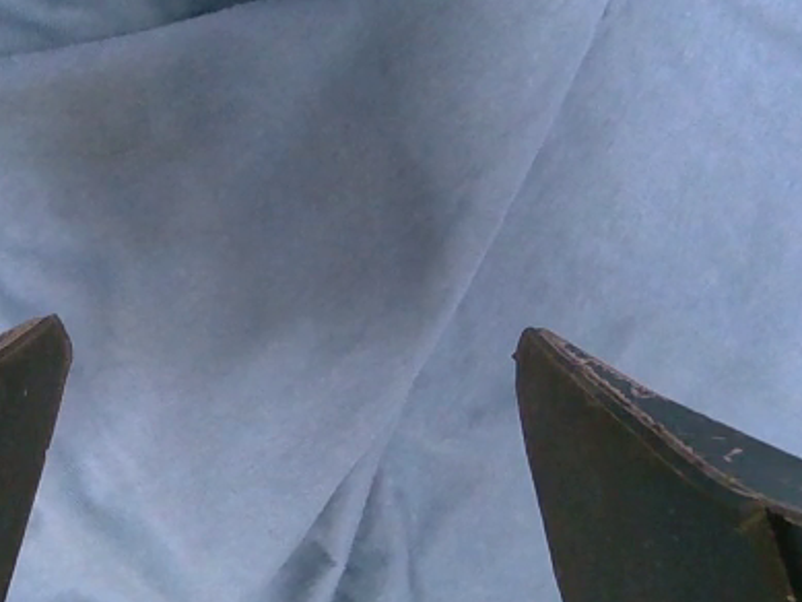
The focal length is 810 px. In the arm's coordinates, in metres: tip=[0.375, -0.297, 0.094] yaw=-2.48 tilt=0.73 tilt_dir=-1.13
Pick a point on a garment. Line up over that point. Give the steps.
Garment: pixel (355, 64)
Spot straight below the gripper: (253, 276)
Error right in the picture ≈ 0.025 m
Error up in the picture ≈ 0.053 m
Picture right, in the arm's axes = (cos(yaw), sin(yaw)) = (cos(-2.48), sin(-2.48)) = (-0.789, -0.614)
Picture up, in the arm's axes = (-sin(yaw), cos(yaw)) = (0.614, -0.789)
Move = error right × picture right + error up × picture up = 0.025 × (-0.789, -0.614) + 0.053 × (0.614, -0.789) = (0.013, -0.057) m
Goal = tip + move = (0.375, -0.297) + (0.013, -0.057) = (0.388, -0.354) m
Distance to move = √(0.013² + (-0.057)²) = 0.058 m
Lined up before moving (within 0.02 m)? 0.058 ≥ 0.02, so no
